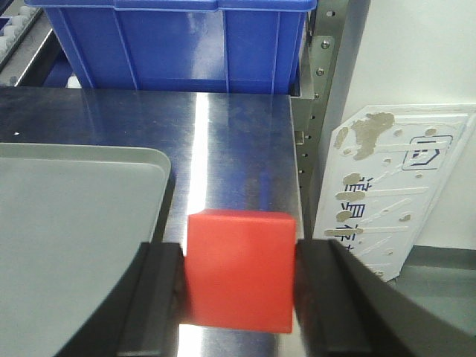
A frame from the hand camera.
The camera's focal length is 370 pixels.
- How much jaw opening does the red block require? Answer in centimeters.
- roughly 3.2cm
